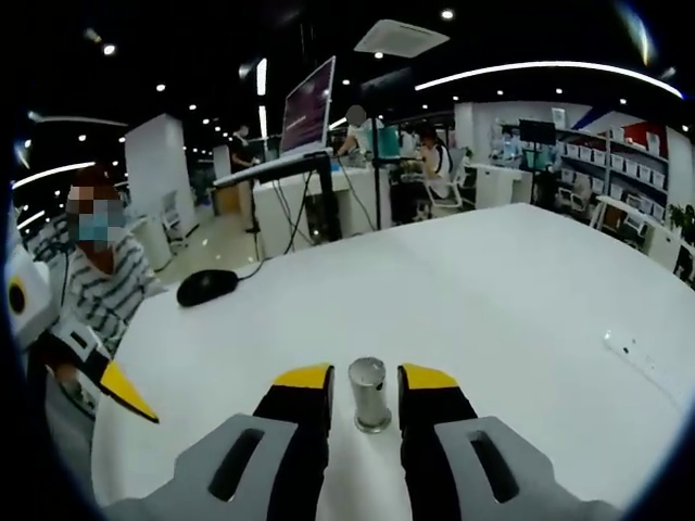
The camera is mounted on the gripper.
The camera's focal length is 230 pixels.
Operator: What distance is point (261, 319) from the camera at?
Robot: 9.9 inches from the camera.
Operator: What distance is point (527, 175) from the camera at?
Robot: 107.2 inches from the camera.
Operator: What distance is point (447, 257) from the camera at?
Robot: 13.9 inches from the camera.
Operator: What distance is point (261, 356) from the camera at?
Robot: 7.8 inches from the camera.
